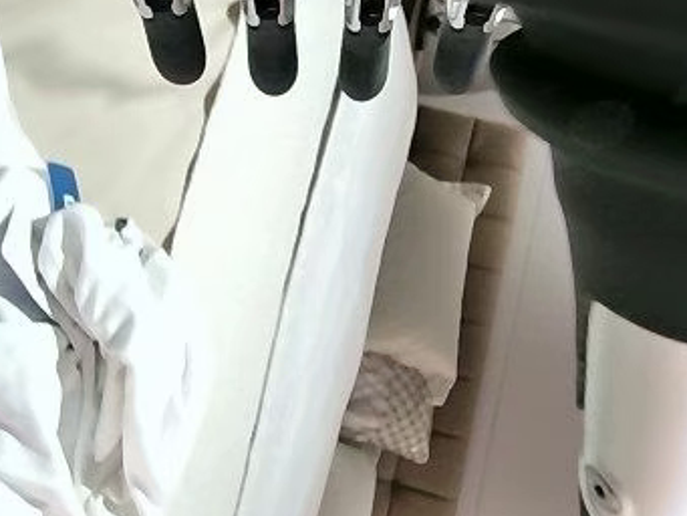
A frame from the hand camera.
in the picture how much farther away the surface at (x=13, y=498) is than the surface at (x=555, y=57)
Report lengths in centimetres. 29.8 cm
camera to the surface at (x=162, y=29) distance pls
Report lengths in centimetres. 14.8 cm
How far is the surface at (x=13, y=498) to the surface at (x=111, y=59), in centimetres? 31.3 cm
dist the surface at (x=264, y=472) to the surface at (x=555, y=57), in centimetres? 105.3 cm
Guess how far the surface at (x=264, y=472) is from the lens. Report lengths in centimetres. 103.7 cm
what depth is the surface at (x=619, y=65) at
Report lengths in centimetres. 5.6 cm
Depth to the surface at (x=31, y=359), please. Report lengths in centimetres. 36.9 cm
